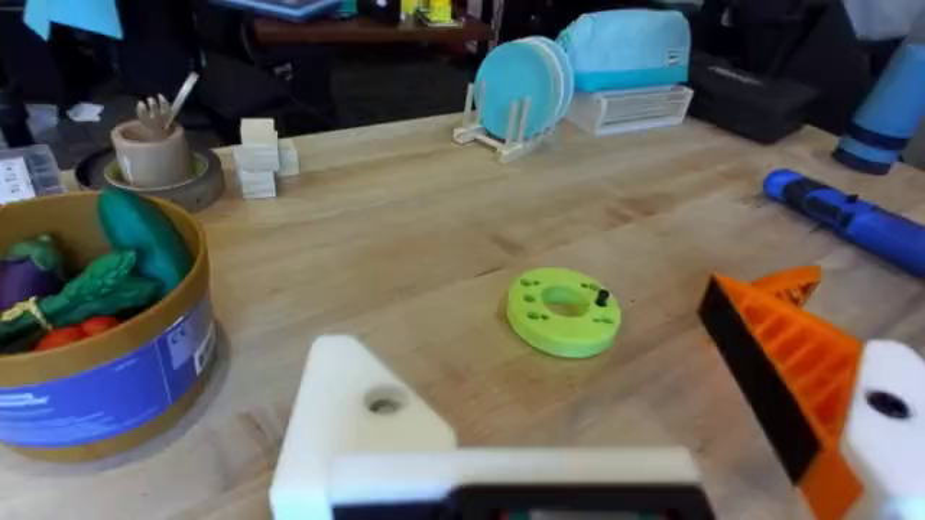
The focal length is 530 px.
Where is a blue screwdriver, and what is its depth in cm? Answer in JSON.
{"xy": [853, 217], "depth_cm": 57.3}
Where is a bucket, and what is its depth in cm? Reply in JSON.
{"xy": [107, 383], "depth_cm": 26.3}
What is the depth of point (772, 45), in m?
1.500
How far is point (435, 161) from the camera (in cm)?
63.6
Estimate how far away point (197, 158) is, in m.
0.526
